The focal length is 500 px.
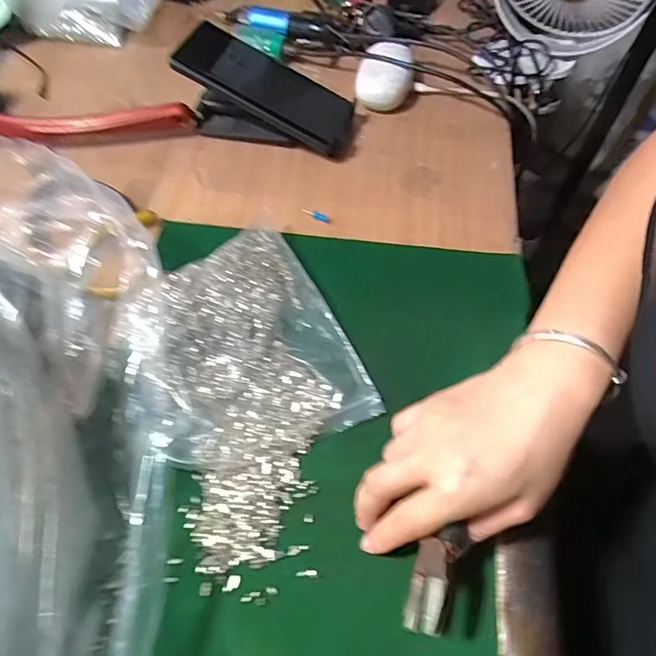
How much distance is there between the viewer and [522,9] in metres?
0.54

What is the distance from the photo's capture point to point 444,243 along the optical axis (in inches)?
16.46

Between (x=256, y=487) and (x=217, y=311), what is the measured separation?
0.13 m

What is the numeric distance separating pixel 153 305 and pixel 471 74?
0.41 metres

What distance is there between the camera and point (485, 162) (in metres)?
0.48

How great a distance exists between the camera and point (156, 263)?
343mm

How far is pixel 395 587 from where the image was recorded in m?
0.29

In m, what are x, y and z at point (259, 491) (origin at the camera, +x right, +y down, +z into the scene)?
(-0.043, 0.103, 0.313)

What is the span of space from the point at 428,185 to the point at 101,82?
38.1 centimetres

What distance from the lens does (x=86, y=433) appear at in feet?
1.04

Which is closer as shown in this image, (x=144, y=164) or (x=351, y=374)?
(x=351, y=374)

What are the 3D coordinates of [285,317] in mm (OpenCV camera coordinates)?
(-32, -8, 376)

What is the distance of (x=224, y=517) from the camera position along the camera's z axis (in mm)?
305

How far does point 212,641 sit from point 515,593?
171mm

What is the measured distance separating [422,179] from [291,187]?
0.12 meters

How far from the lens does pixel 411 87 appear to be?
1.711ft

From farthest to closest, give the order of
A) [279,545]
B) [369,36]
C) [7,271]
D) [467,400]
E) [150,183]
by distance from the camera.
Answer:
[369,36] → [150,183] → [7,271] → [279,545] → [467,400]

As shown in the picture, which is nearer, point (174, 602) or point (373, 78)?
point (174, 602)

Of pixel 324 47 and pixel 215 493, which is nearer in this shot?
pixel 215 493

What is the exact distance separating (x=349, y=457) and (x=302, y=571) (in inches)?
2.90

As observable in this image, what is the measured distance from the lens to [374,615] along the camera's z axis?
28.4 centimetres

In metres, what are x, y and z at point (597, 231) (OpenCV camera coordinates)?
(0.160, -0.058, 0.296)

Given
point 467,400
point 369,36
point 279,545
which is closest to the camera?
point 467,400
